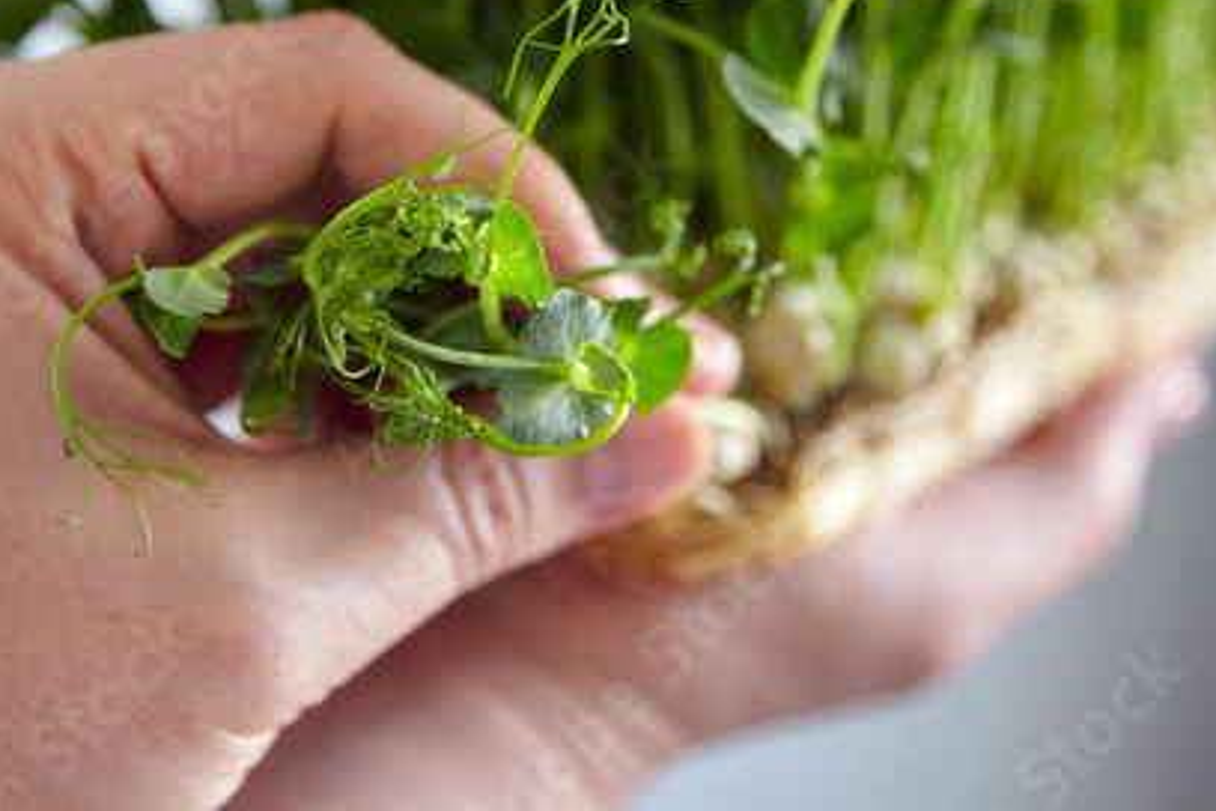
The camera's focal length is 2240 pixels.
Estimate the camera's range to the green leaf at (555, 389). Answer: It's about 12 in away.
